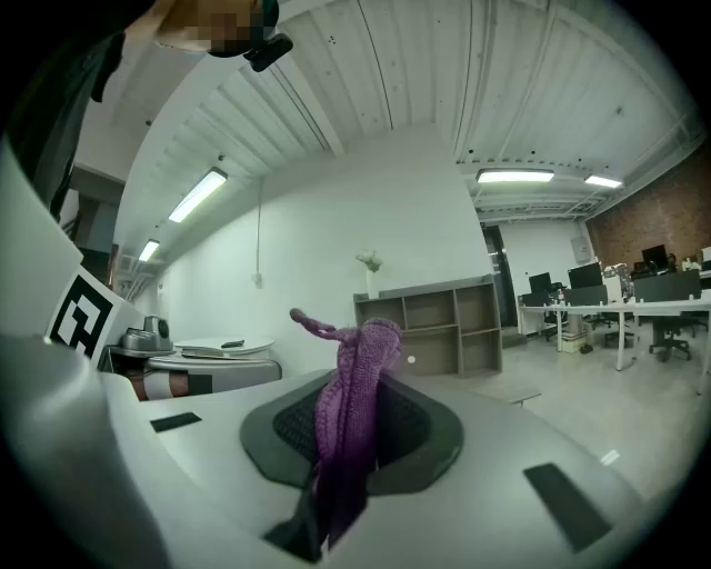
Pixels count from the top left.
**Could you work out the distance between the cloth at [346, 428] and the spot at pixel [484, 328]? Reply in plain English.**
approx 1.10 m

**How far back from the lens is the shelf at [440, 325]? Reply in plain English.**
Looks like 0.93 m.

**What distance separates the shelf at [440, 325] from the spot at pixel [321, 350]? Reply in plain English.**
Around 0.85 m.

